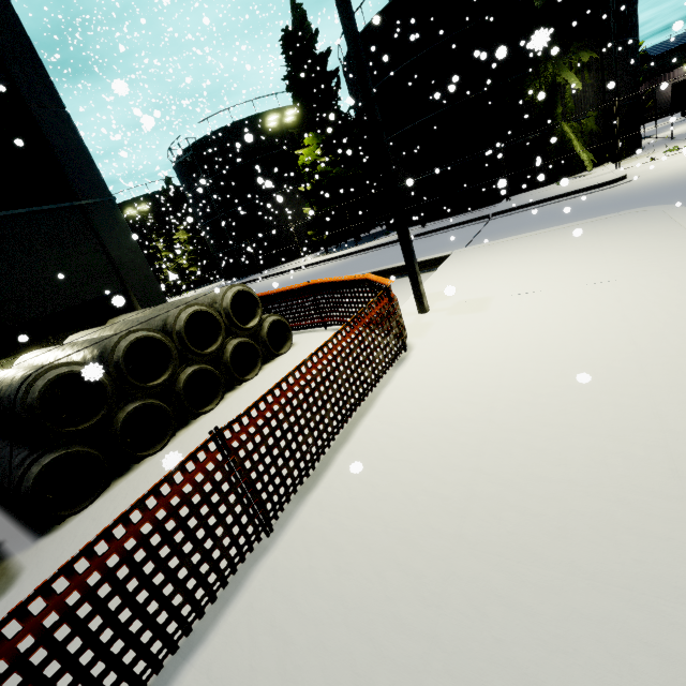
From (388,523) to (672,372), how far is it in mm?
2941

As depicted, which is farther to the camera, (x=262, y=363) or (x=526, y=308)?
(x=262, y=363)

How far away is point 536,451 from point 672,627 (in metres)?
1.28

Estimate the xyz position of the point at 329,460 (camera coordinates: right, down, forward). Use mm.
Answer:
(-141, 1232, 3600)

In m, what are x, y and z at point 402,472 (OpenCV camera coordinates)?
(0.54, 1.17, 3.10)

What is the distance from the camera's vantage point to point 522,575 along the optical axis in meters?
2.04

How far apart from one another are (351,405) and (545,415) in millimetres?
2006

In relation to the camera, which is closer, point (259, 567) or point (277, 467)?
point (259, 567)

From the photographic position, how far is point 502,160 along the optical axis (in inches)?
793

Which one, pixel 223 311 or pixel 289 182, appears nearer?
pixel 223 311

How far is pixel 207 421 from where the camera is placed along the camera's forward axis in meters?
5.84

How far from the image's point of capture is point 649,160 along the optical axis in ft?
55.8

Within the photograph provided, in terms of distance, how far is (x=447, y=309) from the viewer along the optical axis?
6.59 meters

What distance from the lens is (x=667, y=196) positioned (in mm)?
9969

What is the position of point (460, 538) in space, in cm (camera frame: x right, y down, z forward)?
(81, 135, 236)

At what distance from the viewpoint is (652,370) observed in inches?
128

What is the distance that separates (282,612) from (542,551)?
1.73 metres

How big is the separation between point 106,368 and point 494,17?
79.2ft

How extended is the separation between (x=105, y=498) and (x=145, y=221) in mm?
43992

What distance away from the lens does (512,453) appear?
2.87m

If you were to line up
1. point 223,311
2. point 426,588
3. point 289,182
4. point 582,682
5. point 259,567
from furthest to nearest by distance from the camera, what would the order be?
point 289,182, point 223,311, point 259,567, point 426,588, point 582,682

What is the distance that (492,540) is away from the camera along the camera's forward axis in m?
2.27

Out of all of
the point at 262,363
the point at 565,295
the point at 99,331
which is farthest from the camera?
the point at 99,331
